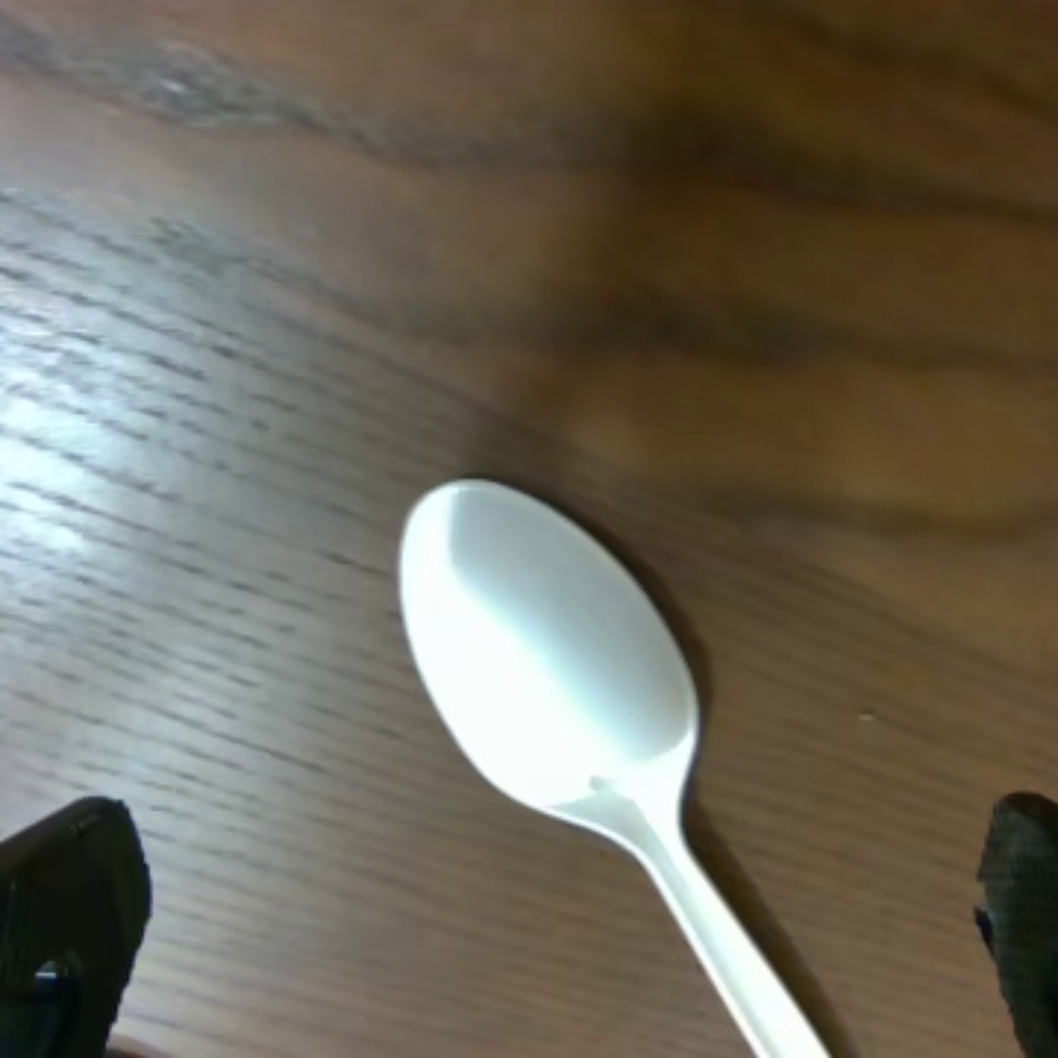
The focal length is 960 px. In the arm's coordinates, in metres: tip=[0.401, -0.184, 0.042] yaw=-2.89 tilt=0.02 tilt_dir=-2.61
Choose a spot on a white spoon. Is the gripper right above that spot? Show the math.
White spoon: at (548, 659)
Spot straight below the gripper: (537, 613)
Gap right in the image ≈ 0.001 m
Gap up in the image ≈ -0.008 m
Image right, in the arm's axes = (cos(yaw), sin(yaw)) = (cos(-2.89), sin(-2.89)) = (-0.969, -0.249)
Image up, in the arm's axes = (-sin(yaw), cos(yaw)) = (0.249, -0.969)
Move = gap right × image right + gap up × image up = 0.001 × (-0.969, -0.249) + (-0.008) × (0.249, -0.969) = (-0.003, 0.008) m
Goal = tip + move = (0.401, -0.184) + (-0.003, 0.008) = (0.398, -0.176) m
Length of the move = √((-0.003)² + 0.008²) = 0.009 m
Lined up (within 0.02 m)? 0.009 < 0.02, so yes
